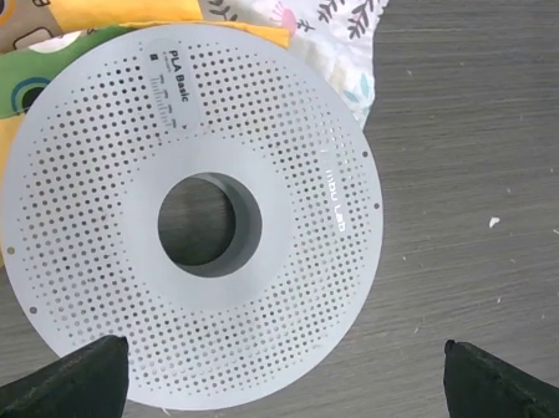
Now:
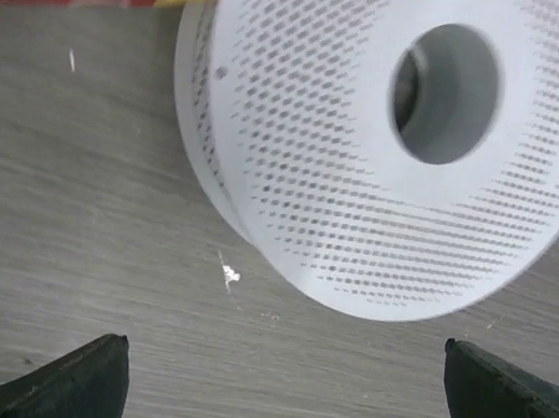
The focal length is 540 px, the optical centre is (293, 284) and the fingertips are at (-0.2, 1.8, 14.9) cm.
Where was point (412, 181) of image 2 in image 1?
[219, 294]
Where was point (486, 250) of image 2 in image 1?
[323, 303]
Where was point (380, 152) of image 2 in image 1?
[182, 290]
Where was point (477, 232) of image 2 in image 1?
[305, 295]
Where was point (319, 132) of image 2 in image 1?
[125, 304]
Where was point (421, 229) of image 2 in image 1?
[256, 319]
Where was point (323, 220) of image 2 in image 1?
[174, 354]
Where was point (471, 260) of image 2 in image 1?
[316, 315]
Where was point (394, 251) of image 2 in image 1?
[240, 346]
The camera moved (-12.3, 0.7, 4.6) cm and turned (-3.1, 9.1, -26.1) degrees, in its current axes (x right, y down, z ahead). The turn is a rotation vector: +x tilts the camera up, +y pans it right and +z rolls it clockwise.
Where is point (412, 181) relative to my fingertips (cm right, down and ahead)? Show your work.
Match in image 1: (219, 294)
Lens distortion: small
Corrected for the turn = (219, 294) rotated by (3.1, -9.1, 26.1) degrees = (142, 211)
Disparity in x = 142 - 412 = -270 px
Pixels from centre = 142 - 293 = -151 px
Depth = (focal length * move right - pixels from centre * move ahead) / disparity = (540 * (-12.3) - (-151) * 4.6) / (-270) = (-6642 - (-694.6)) / (-270) = -5947.4 / (-270) = 22.0 cm
Right of the camera = (x - centre x) * depth / focal length = (412 - 293) * 22.0 / 540 = 4.8 cm
Down from the camera = (y - centre y) * depth / focal length = (181 - 284) * 22.0 / 540 = -4.2 cm
From the fingertips = (right, down, depth) - fingertips = (4.8, -4.2, 22.0) - (-0.2, 1.8, 14.9) = (5.0, -6.0, 7.1) cm
Between the fingers? no
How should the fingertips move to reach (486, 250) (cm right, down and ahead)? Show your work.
Match in image 1: (323, 303)
Lens distortion: small
Corrected for the turn = (323, 303) rotated by (3.1, -9.1, 26.1) degrees = (235, 267)
Disparity in x = 235 - 486 = -251 px
Pixels from centre = 235 - 293 = -58 px
Depth = (focal length * move right - pixels from centre * move ahead) / disparity = (540 * (-12.3) - (-58) * 4.6) / (-251) = (-6642 - (-266.8)) / (-251) = -6375.2 / (-251) = 25.4 cm
Right of the camera = (x - centre x) * depth / focal length = (486 - 293) * 25.4 / 540 = 9.1 cm
Down from the camera = (y - centre y) * depth / focal length = (250 - 284) * 25.4 / 540 = -1.6 cm
From the fingertips = (right, down, depth) - fingertips = (9.1, -1.6, 25.4) - (-0.2, 1.8, 14.9) = (9.3, -3.4, 10.5) cm
Between the fingers? no
